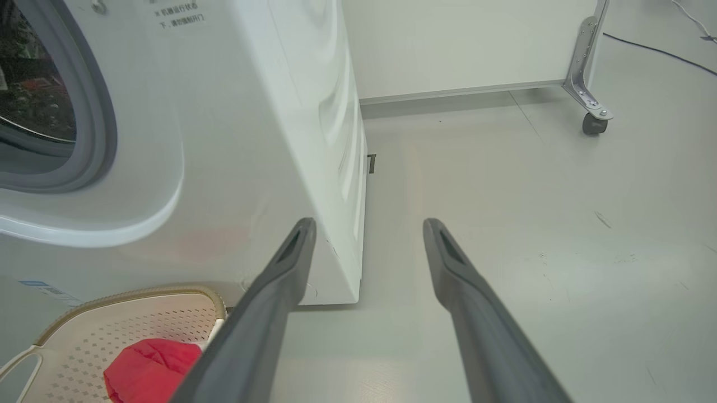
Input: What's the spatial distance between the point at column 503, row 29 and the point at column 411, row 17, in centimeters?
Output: 22.5cm
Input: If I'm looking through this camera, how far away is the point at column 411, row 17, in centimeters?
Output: 65.1cm
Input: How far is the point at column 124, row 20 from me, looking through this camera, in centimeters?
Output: 16.5cm
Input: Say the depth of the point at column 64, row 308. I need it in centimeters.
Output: 54.5cm
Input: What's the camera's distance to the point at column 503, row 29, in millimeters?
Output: 653mm
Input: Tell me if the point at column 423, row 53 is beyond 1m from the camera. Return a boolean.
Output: False
